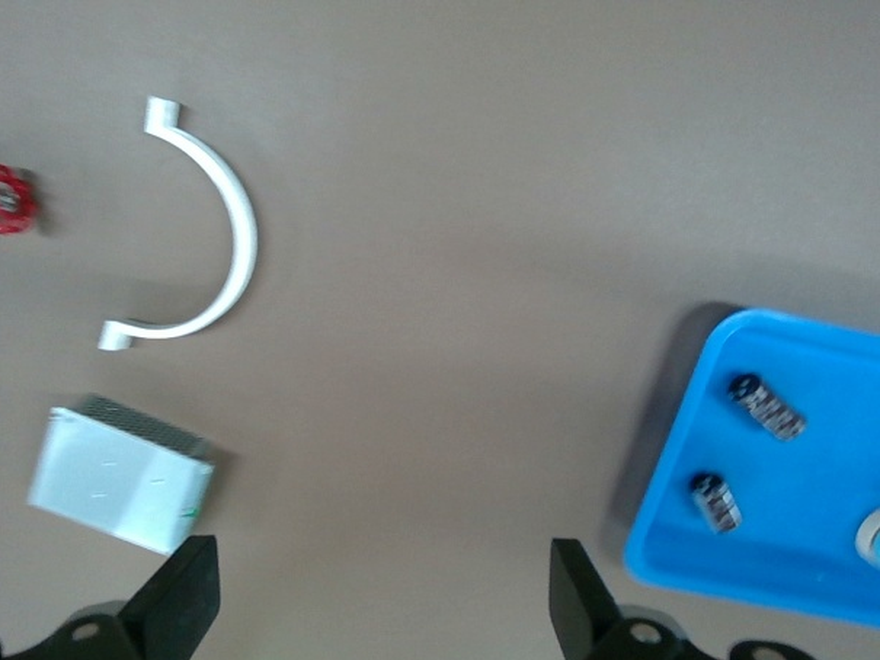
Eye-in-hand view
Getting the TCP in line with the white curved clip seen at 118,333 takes twenty-three centimetres to the left and five centimetres up.
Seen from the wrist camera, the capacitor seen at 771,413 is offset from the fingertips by thirty centimetres to the right.
